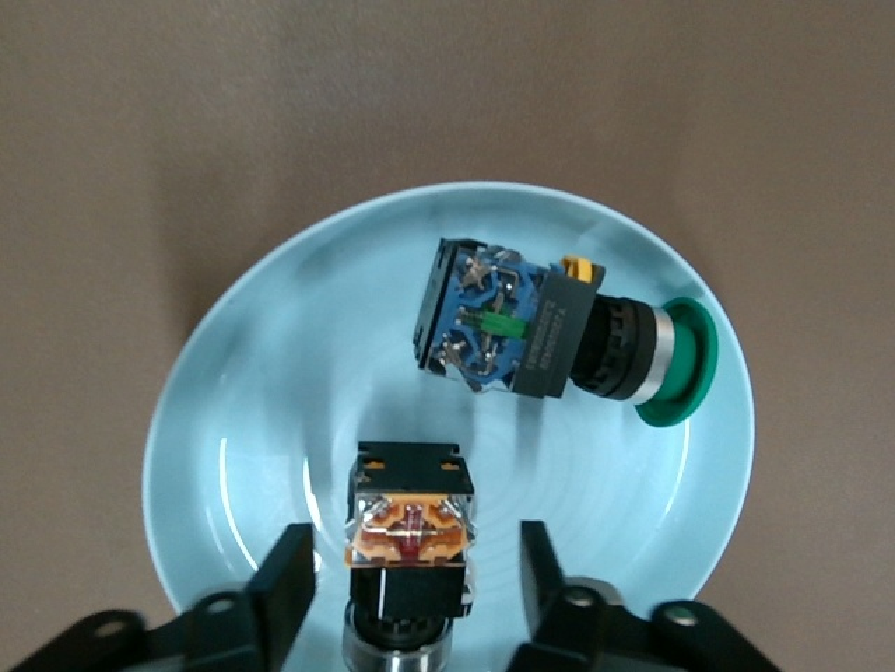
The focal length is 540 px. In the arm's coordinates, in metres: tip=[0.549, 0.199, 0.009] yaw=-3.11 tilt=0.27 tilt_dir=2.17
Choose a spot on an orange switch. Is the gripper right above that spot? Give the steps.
Orange switch: at (409, 538)
Going straight down, the gripper lands at: (417, 547)
Error right in the picture ≈ -0.003 m
Error up in the picture ≈ 0.011 m
Picture right, in the arm's axes = (cos(yaw), sin(yaw)) = (cos(-3.11), sin(-3.11)) = (-1.000, -0.032)
Picture up, in the arm's axes = (-sin(yaw), cos(yaw)) = (0.032, -1.000)
Move = error right × picture right + error up × picture up = -0.003 × (-1.000, -0.032) + 0.011 × (0.032, -1.000) = (0.003, -0.011) m
Goal = tip + move = (0.549, 0.199) + (0.003, -0.011) = (0.552, 0.188) m
Length of the move = √(0.003² + (-0.011)²) = 0.011 m
Lined up (within 0.02 m)? 0.011 < 0.02, so yes
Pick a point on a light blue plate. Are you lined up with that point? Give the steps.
Light blue plate: at (267, 394)
Going straight down, the gripper lands at: (417, 547)
Error right in the picture ≈ -0.042 m
Error up in the picture ≈ 0.046 m
Picture right, in the arm's axes = (cos(yaw), sin(yaw)) = (cos(-3.11), sin(-3.11)) = (-1.000, -0.032)
Picture up, in the arm's axes = (-sin(yaw), cos(yaw)) = (0.032, -1.000)
Move = error right × picture right + error up × picture up = -0.042 × (-1.000, -0.032) + 0.046 × (0.032, -1.000) = (0.043, -0.045) m
Goal = tip + move = (0.549, 0.199) + (0.043, -0.045) = (0.592, 0.154) m
Length of the move = √(0.043² + (-0.045)²) = 0.062 m
Lined up (within 0.02 m)? 0.062 ≥ 0.02, so no
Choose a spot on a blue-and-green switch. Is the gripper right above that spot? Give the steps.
Blue-and-green switch: at (537, 331)
Going straight down, the gripper lands at: (417, 547)
Error right in the picture ≈ 0.031 m
Error up in the picture ≈ 0.070 m
Picture right, in the arm's axes = (cos(yaw), sin(yaw)) = (cos(-3.11), sin(-3.11)) = (-1.000, -0.032)
Picture up, in the arm's axes = (-sin(yaw), cos(yaw)) = (0.032, -1.000)
Move = error right × picture right + error up × picture up = 0.031 × (-1.000, -0.032) + 0.070 × (0.032, -1.000) = (-0.029, -0.071) m
Goal = tip + move = (0.549, 0.199) + (-0.029, -0.071) = (0.520, 0.128) m
Length of the move = √((-0.029)² + (-0.071)²) = 0.077 m
Lined up (within 0.02 m)? 0.077 ≥ 0.02, so no
